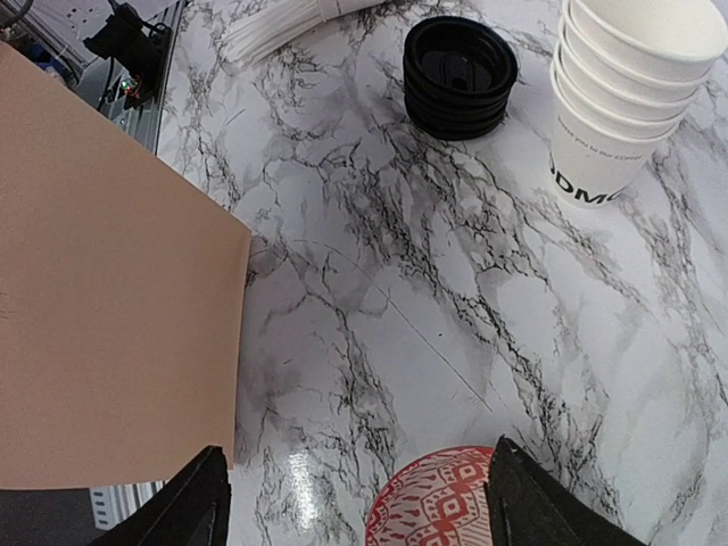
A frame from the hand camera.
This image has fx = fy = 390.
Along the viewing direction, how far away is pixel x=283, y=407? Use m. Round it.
0.29 m.
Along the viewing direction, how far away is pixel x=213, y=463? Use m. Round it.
0.09 m.
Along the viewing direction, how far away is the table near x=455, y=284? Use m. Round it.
0.29 m.
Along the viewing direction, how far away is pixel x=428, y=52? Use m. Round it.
0.28 m.
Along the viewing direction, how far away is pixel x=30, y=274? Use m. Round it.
0.14 m.
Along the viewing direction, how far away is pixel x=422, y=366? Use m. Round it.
0.27 m.
